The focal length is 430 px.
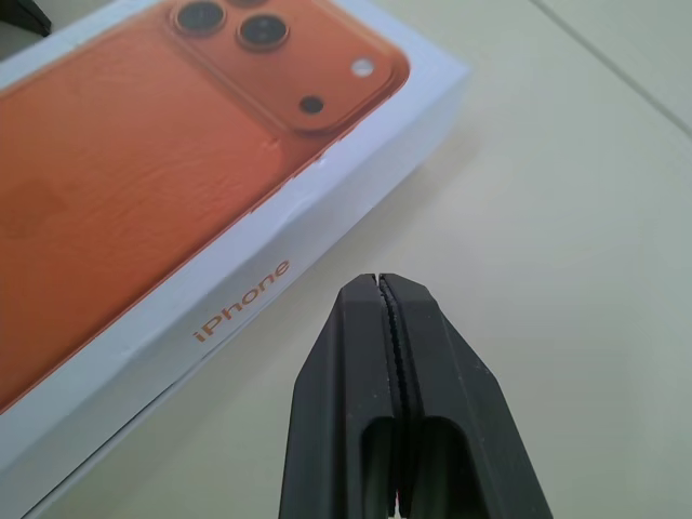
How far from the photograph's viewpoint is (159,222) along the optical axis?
109 millimetres

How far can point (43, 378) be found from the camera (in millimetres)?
93

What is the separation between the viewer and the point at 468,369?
0.218 ft

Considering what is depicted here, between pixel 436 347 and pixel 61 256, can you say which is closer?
pixel 436 347

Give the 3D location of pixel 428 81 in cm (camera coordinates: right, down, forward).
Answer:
(2.7, -5.3, 12.8)

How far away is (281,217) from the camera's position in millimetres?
109

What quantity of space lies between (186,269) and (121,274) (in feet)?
0.053

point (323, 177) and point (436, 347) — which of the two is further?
point (323, 177)

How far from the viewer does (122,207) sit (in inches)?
4.33

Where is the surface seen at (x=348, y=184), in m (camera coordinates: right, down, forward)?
(0.002, -0.021, 0.120)

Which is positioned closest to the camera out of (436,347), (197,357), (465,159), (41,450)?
(436,347)

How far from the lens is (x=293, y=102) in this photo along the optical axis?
123mm

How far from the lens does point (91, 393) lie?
0.304ft

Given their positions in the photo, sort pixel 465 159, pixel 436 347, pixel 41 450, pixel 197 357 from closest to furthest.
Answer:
pixel 436 347 < pixel 41 450 < pixel 197 357 < pixel 465 159

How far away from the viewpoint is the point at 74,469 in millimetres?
112

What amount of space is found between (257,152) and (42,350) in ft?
0.232

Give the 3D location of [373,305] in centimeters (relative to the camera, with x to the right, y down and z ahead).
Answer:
(0.6, 0.8, 7.7)

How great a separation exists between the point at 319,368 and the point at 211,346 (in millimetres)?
70

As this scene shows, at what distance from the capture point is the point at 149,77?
0.124 m

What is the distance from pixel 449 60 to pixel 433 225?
5.7 centimetres

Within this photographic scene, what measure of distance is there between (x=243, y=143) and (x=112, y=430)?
8.6cm

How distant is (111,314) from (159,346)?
13 mm
